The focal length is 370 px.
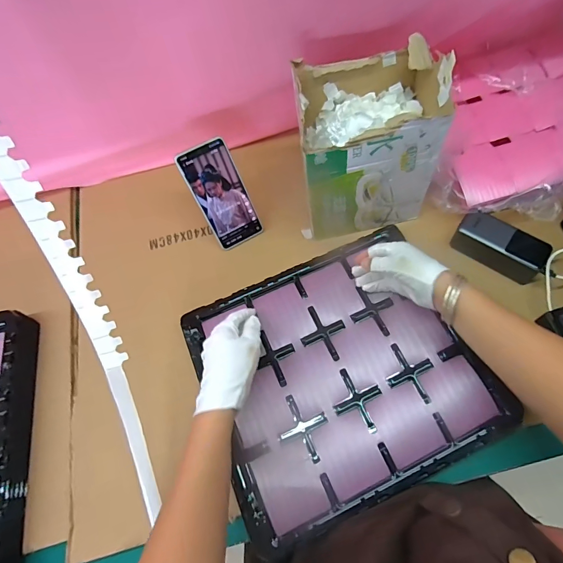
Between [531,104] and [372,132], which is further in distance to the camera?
[531,104]

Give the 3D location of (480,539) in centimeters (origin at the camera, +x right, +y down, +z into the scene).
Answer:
(15.1, 19.4, 26.5)

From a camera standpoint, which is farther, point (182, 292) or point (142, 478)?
point (182, 292)

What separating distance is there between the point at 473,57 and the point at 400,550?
2.444ft

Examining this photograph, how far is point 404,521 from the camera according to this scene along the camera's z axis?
0.34 m

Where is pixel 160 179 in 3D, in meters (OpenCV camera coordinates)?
(-0.234, -0.201, 0.747)

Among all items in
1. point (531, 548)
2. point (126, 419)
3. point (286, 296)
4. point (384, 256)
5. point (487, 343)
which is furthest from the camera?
point (286, 296)

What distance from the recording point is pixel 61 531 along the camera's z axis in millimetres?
486

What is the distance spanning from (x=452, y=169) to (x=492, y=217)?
0.10 meters

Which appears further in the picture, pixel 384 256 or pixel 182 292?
pixel 182 292

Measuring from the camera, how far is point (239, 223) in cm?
62.2

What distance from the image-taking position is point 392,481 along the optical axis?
0.44m

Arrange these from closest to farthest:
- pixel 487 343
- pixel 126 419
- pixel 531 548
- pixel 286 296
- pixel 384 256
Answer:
pixel 531 548 → pixel 487 343 → pixel 126 419 → pixel 384 256 → pixel 286 296

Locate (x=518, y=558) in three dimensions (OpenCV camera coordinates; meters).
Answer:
(0.164, 0.191, 0.240)

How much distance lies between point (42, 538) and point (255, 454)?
0.29 m

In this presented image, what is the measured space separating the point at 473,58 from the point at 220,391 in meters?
0.69

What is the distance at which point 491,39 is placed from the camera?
60.8 cm

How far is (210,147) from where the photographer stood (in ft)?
1.82

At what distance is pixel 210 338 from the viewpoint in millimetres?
491

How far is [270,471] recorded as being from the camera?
1.537 feet

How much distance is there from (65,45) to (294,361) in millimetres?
519

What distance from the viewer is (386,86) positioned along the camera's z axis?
528 mm

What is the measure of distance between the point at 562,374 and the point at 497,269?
9.32 inches
